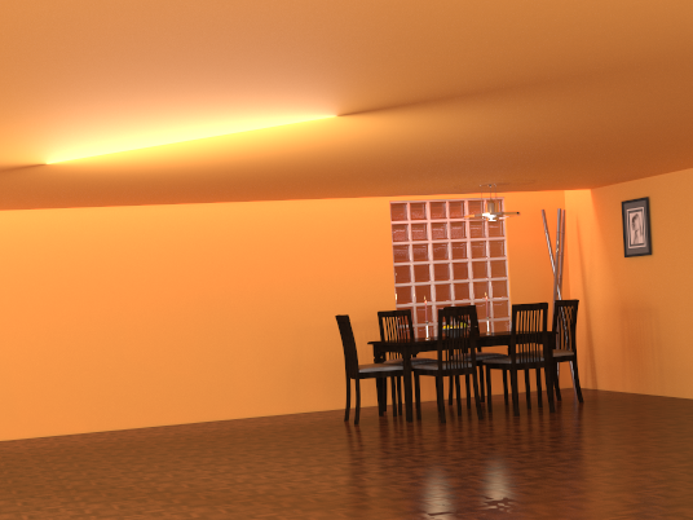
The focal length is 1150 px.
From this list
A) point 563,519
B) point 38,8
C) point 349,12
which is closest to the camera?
point 38,8

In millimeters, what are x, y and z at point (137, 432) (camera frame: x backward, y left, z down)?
(-8601, 1588, 1311)

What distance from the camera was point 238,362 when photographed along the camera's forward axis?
364 inches

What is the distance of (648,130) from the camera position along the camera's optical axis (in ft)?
20.5

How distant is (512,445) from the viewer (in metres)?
6.68

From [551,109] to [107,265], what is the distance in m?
4.64

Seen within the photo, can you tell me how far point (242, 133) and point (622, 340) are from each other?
514cm

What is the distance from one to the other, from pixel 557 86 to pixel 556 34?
0.97 metres

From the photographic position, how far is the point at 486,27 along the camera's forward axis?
3578 millimetres

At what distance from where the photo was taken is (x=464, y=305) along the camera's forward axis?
9412 mm

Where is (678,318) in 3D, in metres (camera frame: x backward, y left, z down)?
(-8.83, -2.52, 0.45)

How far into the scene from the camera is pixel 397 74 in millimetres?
4216

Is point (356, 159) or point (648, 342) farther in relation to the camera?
point (648, 342)

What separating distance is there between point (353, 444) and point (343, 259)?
8.83 ft

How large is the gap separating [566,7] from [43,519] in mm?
3262

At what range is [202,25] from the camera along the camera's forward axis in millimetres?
3284

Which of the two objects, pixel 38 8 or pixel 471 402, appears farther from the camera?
pixel 471 402

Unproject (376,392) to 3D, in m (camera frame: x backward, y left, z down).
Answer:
(-8.78, -0.23, 1.02)

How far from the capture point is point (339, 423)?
8.41 meters

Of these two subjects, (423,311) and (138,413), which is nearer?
(138,413)

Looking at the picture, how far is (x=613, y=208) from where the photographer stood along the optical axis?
31.5 feet

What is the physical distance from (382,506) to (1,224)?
190 inches

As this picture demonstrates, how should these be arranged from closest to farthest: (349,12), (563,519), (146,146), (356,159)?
(349,12) < (563,519) < (146,146) < (356,159)
